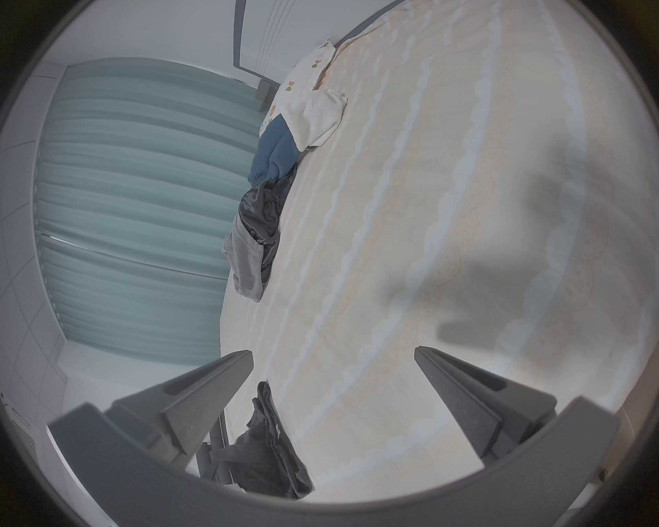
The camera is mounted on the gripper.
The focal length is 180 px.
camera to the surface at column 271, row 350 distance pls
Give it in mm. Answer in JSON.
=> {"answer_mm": 316}
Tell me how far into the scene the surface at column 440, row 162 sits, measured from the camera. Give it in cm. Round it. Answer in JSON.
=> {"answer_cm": 11}
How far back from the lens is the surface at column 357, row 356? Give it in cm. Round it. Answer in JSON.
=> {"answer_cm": 15}
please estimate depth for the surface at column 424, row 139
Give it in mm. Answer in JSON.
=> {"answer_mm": 128}
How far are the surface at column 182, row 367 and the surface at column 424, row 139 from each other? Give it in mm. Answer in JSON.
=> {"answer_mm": 3199}
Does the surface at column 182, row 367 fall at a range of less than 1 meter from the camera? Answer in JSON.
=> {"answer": false}
